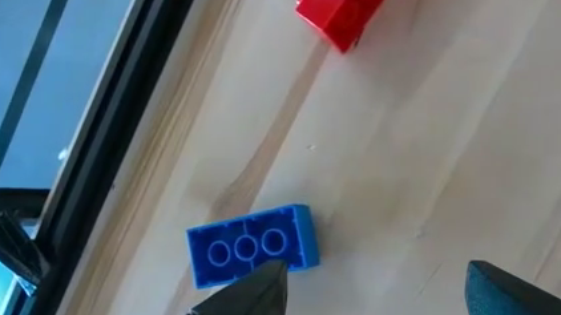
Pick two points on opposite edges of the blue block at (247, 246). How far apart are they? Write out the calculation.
Actual span ≈ 6.8 cm
Opposite edges: (190, 258), (315, 233)
Span in pixels = sqrt((315 - 190)^2 + (258 - 233)^2) = 127 px
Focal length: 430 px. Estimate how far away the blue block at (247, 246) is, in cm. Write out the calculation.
Depth = focal length * actual span / span in pixels = 430 * 6.8 / 127 = 23.0 cm
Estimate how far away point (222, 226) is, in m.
0.223
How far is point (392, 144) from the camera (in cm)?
21.4
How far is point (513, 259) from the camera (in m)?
0.196
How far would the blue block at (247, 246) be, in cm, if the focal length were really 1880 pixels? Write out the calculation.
Depth = focal length * actual span / span in pixels = 1880 * 6.8 / 127 = 100.7 cm
